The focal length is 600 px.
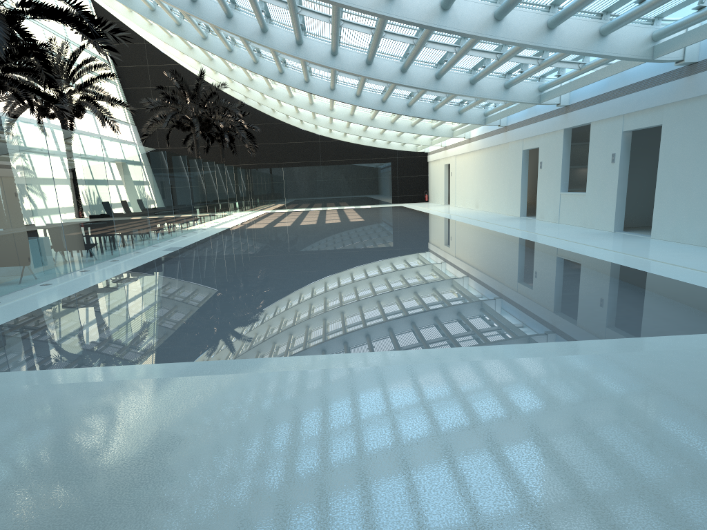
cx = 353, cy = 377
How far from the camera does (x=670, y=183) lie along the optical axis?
1202 centimetres

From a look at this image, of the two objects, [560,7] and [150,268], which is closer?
[560,7]

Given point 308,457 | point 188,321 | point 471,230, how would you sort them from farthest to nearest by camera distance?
point 471,230 → point 188,321 → point 308,457

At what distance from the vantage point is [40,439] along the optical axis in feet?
11.8

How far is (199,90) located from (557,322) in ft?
88.1

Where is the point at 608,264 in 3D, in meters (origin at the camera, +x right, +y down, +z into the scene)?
(4.13, -1.82, 9.74)

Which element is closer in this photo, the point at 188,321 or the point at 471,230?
the point at 188,321

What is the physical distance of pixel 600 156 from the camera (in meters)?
15.0

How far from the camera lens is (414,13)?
10498mm

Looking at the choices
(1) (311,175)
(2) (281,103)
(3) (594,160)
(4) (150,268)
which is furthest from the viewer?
(1) (311,175)

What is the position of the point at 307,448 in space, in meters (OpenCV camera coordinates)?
(-0.25, 0.40, 3.31)

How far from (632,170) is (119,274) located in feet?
40.8

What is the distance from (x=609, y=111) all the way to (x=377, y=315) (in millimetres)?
11060

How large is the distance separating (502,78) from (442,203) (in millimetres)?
19816

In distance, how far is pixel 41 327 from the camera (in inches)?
276

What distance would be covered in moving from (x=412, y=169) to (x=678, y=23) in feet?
104

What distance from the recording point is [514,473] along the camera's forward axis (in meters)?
2.93

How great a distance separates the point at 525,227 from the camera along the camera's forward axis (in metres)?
17.1

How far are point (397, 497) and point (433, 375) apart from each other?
71.9 inches

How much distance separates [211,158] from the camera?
1573 inches

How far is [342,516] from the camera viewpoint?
262cm

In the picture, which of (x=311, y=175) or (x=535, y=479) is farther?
(x=311, y=175)

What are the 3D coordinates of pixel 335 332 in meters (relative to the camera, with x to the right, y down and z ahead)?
(-0.18, -0.45, 6.11)
